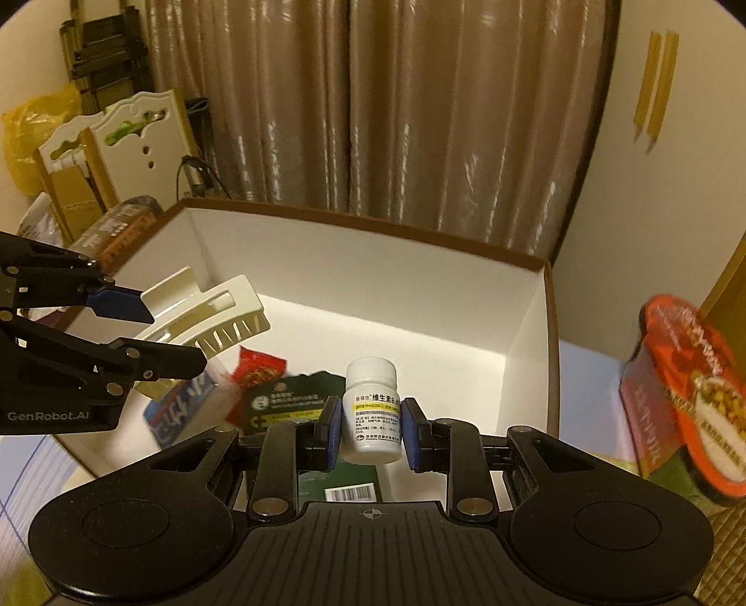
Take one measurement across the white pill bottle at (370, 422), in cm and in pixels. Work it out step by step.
Real size ≈ 4.4 cm
Endpoints: (370, 357), (370, 465)
Size in the image = 465 − 357 = 108 px
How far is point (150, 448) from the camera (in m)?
0.236
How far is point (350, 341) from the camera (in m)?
0.318
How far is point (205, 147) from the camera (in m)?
1.287
